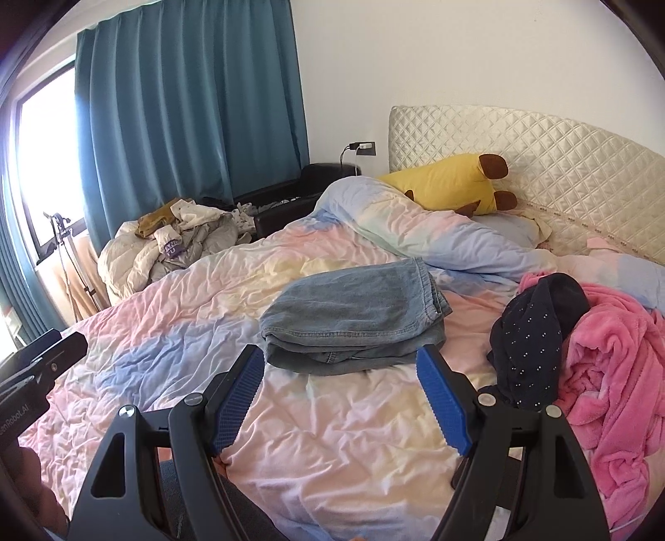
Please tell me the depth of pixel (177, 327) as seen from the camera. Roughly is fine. 55 centimetres.
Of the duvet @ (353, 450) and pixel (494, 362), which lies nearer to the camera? The duvet @ (353, 450).
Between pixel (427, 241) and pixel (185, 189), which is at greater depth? Pixel (185, 189).
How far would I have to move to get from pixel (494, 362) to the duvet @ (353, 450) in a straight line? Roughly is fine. 26 centimetres.
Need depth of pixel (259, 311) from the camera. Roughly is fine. 60 centimetres.
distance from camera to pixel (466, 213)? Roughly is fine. 66 centimetres.
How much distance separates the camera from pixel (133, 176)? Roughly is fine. 113 centimetres.
